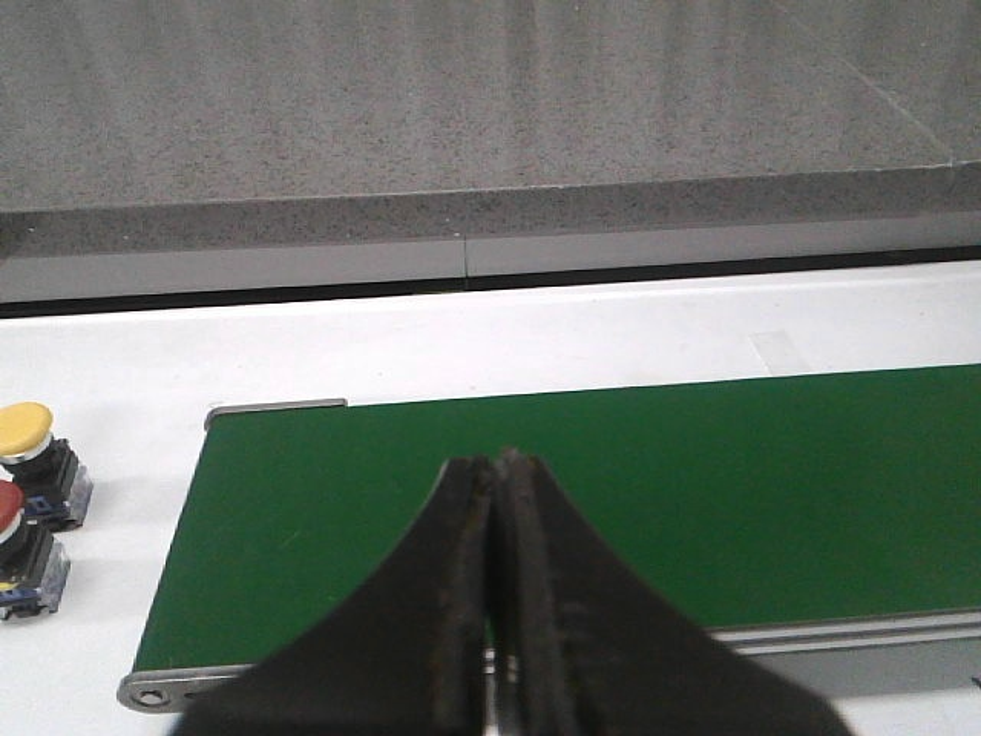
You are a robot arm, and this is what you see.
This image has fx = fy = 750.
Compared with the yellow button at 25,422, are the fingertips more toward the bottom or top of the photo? bottom
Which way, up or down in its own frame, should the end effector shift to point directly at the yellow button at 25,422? down
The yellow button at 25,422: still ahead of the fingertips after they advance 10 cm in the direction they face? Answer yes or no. yes
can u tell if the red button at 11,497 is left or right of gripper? left
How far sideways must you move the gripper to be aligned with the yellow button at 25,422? left 25 cm
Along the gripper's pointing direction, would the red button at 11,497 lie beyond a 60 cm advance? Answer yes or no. no
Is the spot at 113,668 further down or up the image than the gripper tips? down
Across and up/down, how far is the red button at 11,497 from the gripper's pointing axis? left 24 cm; down 14 cm
